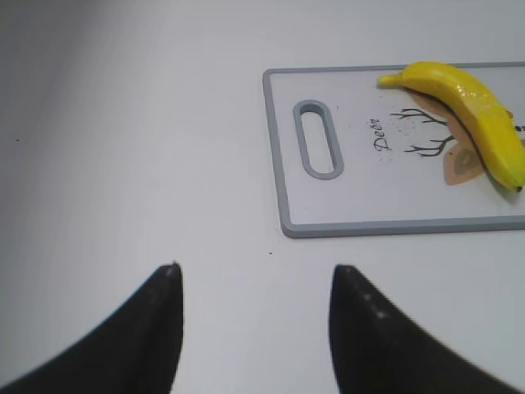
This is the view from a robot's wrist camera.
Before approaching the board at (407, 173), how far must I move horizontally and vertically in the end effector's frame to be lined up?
0.148 m right / 0.073 m down
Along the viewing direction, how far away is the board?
0.431 m
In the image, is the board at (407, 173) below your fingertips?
no
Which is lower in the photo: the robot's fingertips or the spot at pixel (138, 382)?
the spot at pixel (138, 382)
